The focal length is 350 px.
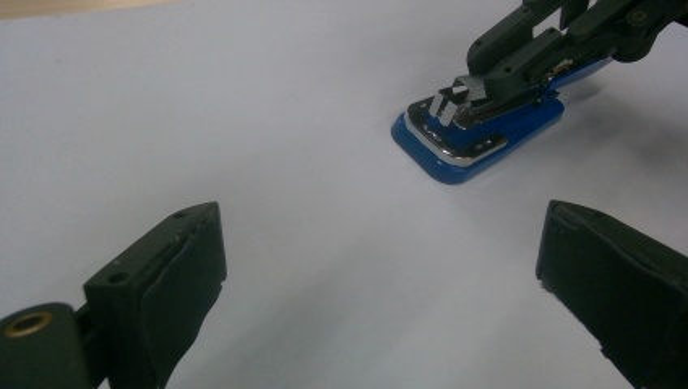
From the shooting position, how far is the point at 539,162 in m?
0.228

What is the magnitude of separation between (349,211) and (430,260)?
0.047 m

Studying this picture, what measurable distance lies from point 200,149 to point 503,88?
0.165m

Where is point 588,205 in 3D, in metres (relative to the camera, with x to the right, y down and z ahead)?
(0.147, 0.006, 0.210)

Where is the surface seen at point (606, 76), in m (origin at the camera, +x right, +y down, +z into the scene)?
(0.238, -0.107, 0.318)

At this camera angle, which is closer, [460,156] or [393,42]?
[460,156]

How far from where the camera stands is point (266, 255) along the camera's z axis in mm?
158

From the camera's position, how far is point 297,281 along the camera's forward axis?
0.502ft

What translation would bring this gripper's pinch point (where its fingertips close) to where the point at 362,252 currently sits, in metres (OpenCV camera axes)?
(-0.001, 0.020, 0.053)

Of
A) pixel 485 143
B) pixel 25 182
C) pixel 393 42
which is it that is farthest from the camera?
pixel 393 42

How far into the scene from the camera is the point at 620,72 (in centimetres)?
32.8

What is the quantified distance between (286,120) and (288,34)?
0.338 ft

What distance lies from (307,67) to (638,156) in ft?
0.805

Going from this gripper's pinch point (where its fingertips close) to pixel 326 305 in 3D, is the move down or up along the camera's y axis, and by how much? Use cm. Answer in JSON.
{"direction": "down", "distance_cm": 3.9}

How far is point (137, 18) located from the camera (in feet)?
0.855

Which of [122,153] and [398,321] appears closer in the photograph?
[398,321]

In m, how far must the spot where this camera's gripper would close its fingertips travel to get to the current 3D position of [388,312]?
0.057

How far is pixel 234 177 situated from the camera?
7.21 inches

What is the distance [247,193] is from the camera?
0.178 metres

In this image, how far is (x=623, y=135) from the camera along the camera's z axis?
0.863ft

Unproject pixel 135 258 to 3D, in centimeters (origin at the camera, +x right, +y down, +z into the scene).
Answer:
(-4.0, 1.2, 6.7)

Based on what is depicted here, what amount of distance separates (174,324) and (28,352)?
23 millimetres

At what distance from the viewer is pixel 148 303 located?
6.2cm

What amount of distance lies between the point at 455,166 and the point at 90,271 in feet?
0.596

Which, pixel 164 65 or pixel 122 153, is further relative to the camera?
pixel 164 65

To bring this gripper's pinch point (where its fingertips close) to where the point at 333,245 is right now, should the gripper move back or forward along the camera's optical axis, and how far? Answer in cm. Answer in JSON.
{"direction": "forward", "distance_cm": 5.3}

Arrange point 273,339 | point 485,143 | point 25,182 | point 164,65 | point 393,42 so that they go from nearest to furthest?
1. point 273,339
2. point 25,182
3. point 485,143
4. point 164,65
5. point 393,42
